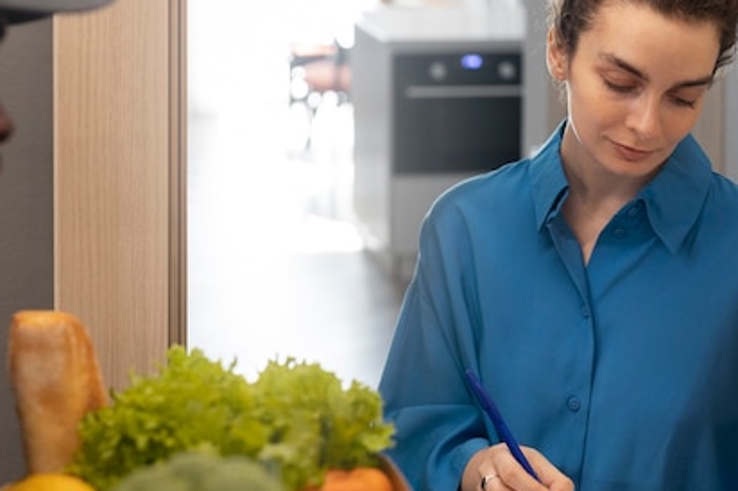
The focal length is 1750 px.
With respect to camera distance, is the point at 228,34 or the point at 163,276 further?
the point at 228,34

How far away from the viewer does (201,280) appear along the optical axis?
7.58m

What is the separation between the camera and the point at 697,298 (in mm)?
1872

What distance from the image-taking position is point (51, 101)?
1.76 meters

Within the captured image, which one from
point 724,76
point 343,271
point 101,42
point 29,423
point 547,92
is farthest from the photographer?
point 343,271

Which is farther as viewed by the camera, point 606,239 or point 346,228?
point 346,228

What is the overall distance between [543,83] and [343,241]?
532 centimetres

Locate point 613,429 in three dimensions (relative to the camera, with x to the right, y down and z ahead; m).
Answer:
(0.26, 0.19, 1.84)

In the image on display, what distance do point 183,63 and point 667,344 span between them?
0.59 meters

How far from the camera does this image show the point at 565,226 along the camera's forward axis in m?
1.92

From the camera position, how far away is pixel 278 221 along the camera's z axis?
9.15 metres

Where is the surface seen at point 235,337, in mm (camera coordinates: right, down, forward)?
(-493, 341, 6483)

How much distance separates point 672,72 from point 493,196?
294 millimetres

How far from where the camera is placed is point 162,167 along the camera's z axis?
1794mm

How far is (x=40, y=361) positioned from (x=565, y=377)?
0.76 metres

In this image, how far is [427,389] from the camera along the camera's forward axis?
1.89 metres

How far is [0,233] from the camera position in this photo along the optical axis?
1765mm

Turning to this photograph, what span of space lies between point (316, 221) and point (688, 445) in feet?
24.4

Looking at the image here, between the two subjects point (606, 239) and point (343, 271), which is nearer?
point (606, 239)

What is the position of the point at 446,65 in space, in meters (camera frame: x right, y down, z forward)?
(0.33, -0.77, 7.52)

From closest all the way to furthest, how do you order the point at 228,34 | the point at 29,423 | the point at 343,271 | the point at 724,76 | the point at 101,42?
the point at 29,423 < the point at 101,42 < the point at 724,76 < the point at 343,271 < the point at 228,34

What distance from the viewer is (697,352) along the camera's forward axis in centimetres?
185

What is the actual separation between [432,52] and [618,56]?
18.9 feet
